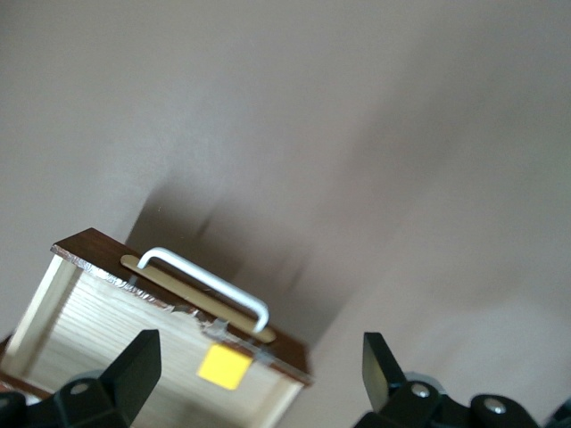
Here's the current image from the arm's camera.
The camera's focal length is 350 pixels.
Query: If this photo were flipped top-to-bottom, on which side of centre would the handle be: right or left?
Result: Left
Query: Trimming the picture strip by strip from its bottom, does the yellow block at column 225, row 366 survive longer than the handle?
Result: No
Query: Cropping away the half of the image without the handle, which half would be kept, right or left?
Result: Left
